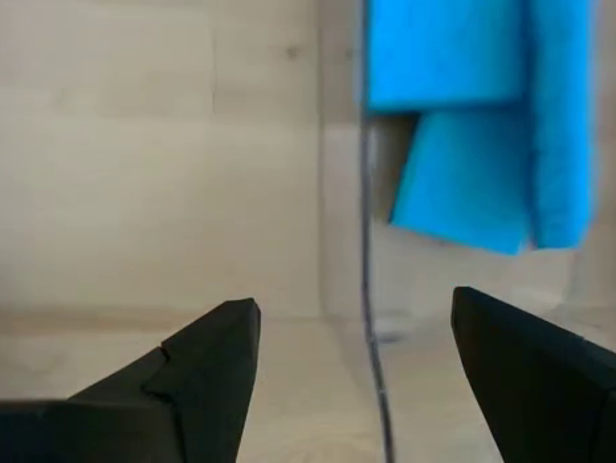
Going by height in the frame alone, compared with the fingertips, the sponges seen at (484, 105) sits higher.
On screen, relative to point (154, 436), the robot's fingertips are higher.
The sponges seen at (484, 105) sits 10.0 cm from the gripper's fingertips.
